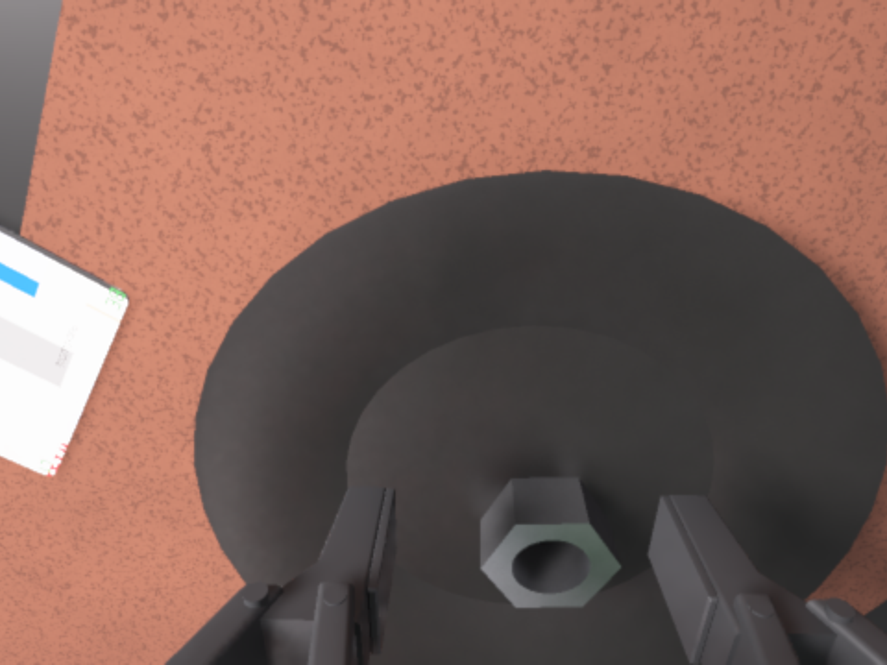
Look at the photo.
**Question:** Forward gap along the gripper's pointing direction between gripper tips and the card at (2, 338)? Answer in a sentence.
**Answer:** The remaining forward travel before the fingers are even with the card at (2, 338) is 44mm.

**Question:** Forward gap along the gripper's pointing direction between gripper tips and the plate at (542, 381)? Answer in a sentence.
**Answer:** The remaining forward travel before the fingers are even with the plate at (542, 381) is 39mm.

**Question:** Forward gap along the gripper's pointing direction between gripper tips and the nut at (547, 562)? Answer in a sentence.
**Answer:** The remaining forward travel before the fingers are even with the nut at (547, 562) is 35mm.

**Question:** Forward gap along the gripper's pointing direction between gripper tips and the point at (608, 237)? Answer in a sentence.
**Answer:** The remaining forward travel before the fingers are even with the point at (608, 237) is 27mm.

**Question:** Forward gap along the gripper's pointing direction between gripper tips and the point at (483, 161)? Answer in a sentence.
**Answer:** The remaining forward travel before the fingers are even with the point at (483, 161) is 39mm.

